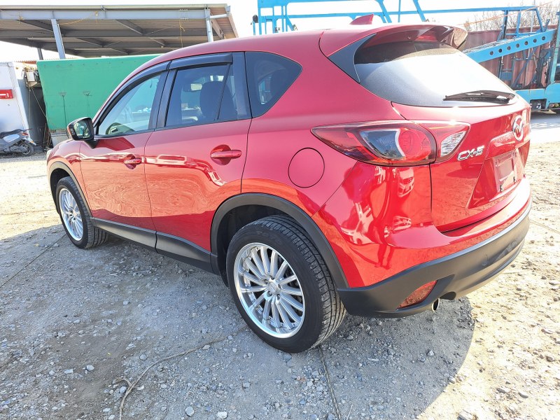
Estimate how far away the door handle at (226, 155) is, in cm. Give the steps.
Endpoints: (210, 155), (241, 154)
True size ≈ 16.2 cm
Size in pixels = √((241 - 210)² + (155 - 154)²) = 31 px
Focal length ≈ 390 px
Distance = focal length · true size / size in pixels = 390 · 16.2 / 31 = 203.8 cm
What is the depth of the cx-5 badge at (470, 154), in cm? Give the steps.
Endpoints: (457, 157), (484, 149)
True size ≈ 11.8 cm
Size in pixels = √((484 - 457)² + (157 - 149)²) = 28 px
Distance = focal length · true size / size in pixels = 390 · 11.8 / 28 = 164.4 cm
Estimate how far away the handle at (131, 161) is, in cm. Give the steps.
Endpoints: (123, 162), (142, 161)
True size ≈ 12.9 cm
Size in pixels = √((142 - 123)² + (162 - 161)²) = 19 px
Distance = focal length · true size / size in pixels = 390 · 12.9 / 19 = 264.8 cm
